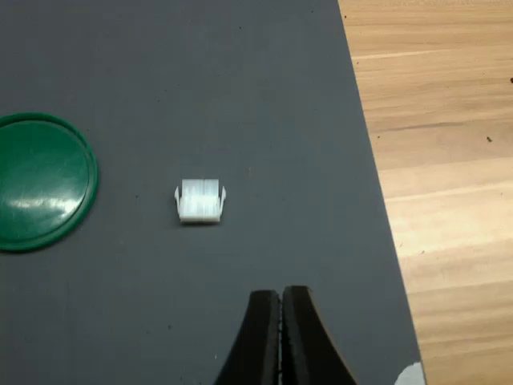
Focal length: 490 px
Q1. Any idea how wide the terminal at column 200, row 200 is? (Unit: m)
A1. Probably around 0.029 metres.

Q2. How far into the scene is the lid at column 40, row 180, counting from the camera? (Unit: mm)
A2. Somewhere near 297 millimetres.

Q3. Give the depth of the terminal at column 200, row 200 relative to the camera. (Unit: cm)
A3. The camera is 29.6 centimetres from the terminal at column 200, row 200.

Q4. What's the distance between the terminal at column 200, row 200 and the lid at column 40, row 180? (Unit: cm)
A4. approx 9.8 centimetres

